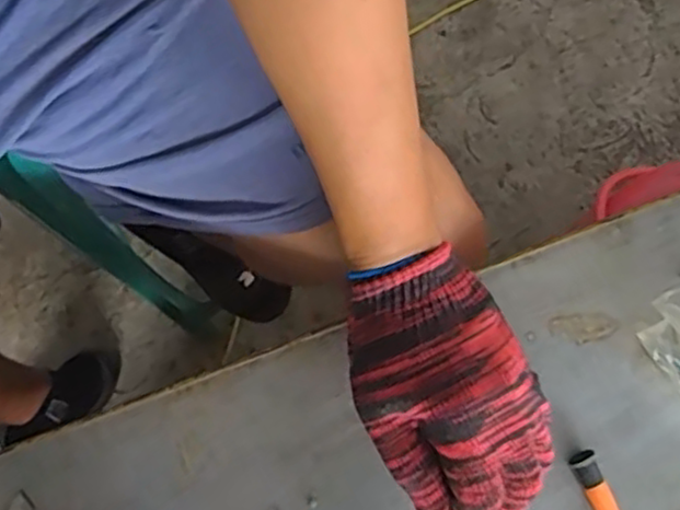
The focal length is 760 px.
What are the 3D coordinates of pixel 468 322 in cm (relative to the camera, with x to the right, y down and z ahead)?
(6.7, 3.4, 39.4)

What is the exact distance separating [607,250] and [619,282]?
0.067ft

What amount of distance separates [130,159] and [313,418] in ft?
0.64

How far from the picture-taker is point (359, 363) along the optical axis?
0.40m

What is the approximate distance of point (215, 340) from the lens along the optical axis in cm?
121.4

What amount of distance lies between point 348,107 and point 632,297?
208mm

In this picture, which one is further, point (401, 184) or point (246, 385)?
point (246, 385)

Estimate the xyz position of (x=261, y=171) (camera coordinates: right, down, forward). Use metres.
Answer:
(-0.046, -0.052, 0.456)

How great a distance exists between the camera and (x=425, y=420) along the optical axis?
14.92 inches

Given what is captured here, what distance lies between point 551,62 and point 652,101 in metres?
0.18

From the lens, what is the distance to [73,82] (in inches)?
17.76

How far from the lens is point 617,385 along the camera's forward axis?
0.43m

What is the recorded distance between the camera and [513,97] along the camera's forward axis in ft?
4.07

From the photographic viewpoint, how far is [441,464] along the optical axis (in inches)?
15.19

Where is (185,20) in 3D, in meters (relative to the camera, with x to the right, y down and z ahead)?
(-0.089, -0.138, 0.438)

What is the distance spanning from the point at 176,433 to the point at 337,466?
94 millimetres

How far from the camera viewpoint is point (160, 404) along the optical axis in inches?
17.88

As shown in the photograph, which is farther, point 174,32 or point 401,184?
point 174,32

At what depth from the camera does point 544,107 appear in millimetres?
1229

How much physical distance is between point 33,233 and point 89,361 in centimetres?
27.3
